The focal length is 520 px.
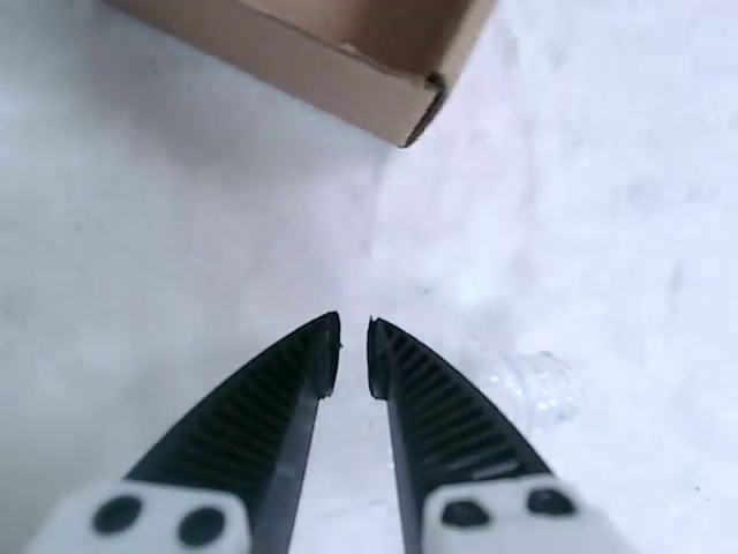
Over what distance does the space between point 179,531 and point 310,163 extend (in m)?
0.119

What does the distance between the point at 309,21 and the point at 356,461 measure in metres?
0.144

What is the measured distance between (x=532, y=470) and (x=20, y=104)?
6.78 inches

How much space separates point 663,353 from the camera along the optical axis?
178 mm

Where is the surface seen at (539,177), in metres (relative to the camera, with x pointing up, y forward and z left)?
(0.033, 0.172, -0.053)

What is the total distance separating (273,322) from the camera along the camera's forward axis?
0.166 metres

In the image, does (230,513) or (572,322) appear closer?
(230,513)

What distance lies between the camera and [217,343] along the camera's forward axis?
164 millimetres

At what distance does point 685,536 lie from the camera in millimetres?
180

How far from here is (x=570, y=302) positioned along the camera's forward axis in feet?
0.571

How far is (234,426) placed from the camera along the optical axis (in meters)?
0.098

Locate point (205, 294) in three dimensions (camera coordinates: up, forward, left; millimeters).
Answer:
(-6, 164, 55)

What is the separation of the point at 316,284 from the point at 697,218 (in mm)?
131

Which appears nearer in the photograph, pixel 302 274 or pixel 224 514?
pixel 224 514

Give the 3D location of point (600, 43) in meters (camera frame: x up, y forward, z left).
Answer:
(0.078, 0.173, -0.073)

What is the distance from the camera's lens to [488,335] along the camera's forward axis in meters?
0.172

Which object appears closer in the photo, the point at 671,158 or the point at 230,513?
the point at 230,513

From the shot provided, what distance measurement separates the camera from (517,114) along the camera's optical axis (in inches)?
6.76

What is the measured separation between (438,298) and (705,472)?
4.43 inches

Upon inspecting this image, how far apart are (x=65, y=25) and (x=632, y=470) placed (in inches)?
9.15

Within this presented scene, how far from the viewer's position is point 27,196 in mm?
159
